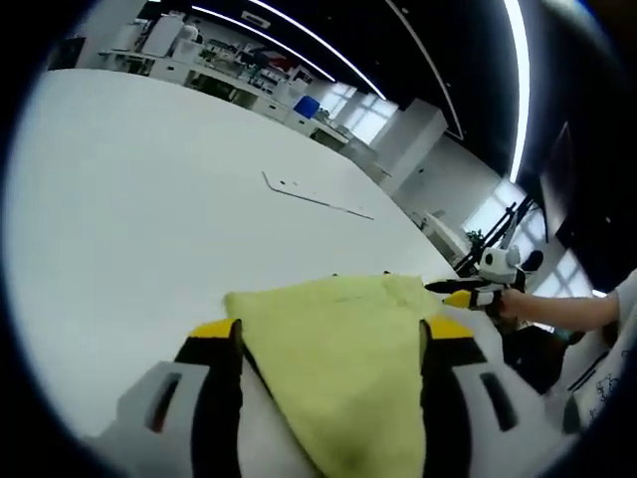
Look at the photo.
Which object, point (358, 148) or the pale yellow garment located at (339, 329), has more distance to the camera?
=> Point (358, 148).
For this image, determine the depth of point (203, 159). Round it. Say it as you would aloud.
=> Twenty-five centimetres.
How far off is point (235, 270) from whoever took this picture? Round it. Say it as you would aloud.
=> Sixteen centimetres.
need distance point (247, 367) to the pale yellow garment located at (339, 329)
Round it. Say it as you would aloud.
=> Ten centimetres.
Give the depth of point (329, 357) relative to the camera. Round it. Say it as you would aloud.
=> Fifteen centimetres.
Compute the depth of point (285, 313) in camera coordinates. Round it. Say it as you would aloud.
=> Sixteen centimetres.
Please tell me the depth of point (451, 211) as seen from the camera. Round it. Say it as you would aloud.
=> Four hundred thirty-five centimetres.
